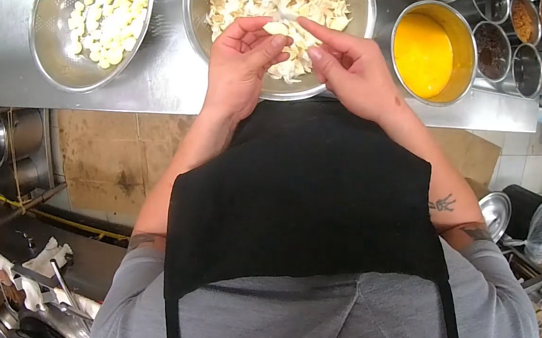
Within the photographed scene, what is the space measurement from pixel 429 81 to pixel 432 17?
0.12m

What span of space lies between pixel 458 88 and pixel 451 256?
33.4 cm

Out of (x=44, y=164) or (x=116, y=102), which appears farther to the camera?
(x=44, y=164)

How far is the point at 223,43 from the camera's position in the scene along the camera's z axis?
12.89 inches

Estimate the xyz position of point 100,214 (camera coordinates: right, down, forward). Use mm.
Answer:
(-946, 290, 1414)

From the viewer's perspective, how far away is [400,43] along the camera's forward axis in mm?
446

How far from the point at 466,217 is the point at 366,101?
0.721ft

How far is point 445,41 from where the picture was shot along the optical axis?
43.1cm

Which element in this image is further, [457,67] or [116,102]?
[116,102]

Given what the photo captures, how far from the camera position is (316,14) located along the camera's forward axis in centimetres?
43.4

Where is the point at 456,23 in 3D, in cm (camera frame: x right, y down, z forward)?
(32.1, -23.6, 37.6)

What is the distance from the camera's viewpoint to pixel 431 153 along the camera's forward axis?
1.049 ft

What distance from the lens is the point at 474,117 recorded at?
1.774 ft

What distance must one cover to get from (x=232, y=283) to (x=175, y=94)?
0.40 m

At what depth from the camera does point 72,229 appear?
4.104 ft

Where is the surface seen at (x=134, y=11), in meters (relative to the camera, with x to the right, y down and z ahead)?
(-0.256, -0.278, 0.435)

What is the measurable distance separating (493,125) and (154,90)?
76.1 centimetres

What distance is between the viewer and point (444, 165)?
0.32 metres

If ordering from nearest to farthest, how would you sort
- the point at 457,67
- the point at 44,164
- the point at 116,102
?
1. the point at 457,67
2. the point at 116,102
3. the point at 44,164

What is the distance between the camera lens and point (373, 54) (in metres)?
0.28

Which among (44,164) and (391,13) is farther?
(44,164)

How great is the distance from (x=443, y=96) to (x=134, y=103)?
57.5 centimetres

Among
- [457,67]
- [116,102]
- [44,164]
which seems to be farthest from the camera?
[44,164]
